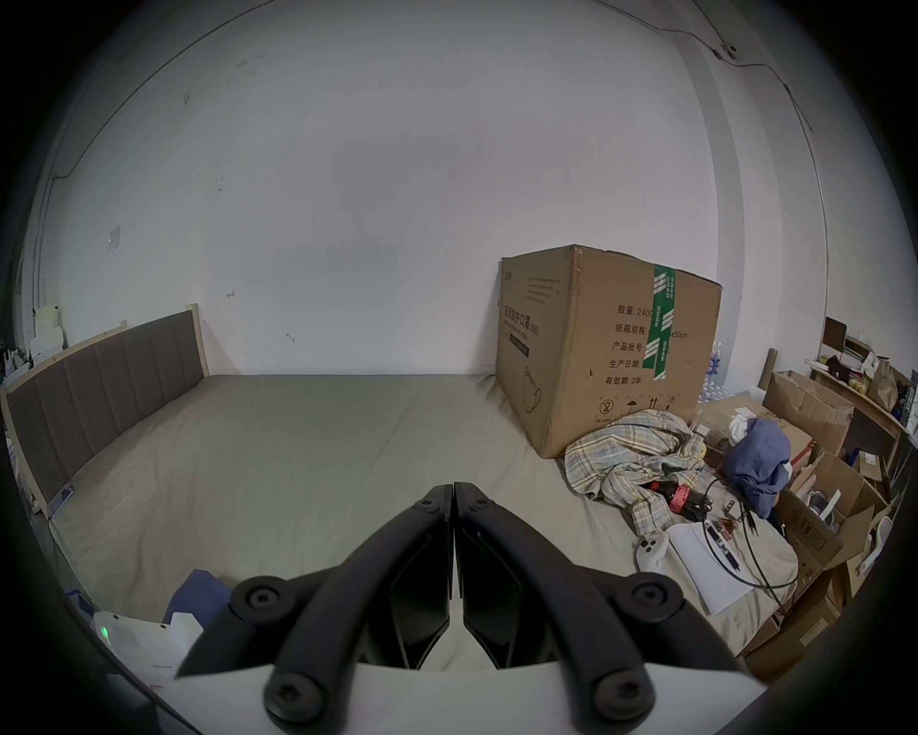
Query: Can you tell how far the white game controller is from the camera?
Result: Roughly 31.4 cm
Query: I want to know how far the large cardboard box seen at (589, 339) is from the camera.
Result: Roughly 53.2 cm
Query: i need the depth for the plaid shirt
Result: Roughly 50.8 cm
